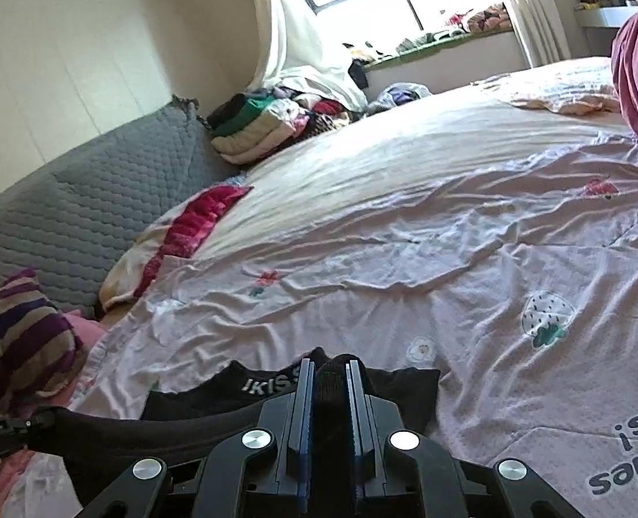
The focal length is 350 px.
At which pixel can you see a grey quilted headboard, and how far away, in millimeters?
(44,228), 958 millimeters

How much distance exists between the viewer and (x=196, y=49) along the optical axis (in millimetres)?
2340

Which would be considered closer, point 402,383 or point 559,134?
point 402,383

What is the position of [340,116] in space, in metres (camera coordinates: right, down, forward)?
(0.131, -0.916, 2.133)

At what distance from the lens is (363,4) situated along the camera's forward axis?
2613mm

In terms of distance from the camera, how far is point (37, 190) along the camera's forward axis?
98.2cm

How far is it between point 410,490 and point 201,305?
67.2 cm

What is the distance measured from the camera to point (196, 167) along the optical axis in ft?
5.698

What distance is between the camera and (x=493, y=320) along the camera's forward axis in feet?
1.038

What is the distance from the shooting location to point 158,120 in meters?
1.673

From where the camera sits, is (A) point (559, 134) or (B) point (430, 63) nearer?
(A) point (559, 134)

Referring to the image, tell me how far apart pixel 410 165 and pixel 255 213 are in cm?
50.0

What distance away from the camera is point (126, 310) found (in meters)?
0.909

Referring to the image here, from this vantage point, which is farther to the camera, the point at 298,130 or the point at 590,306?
the point at 298,130

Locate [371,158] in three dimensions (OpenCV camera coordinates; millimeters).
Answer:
(154, -299, 1008)

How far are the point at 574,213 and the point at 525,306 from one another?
0.620 ft

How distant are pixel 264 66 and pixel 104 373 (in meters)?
2.168

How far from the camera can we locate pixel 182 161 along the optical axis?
5.450ft
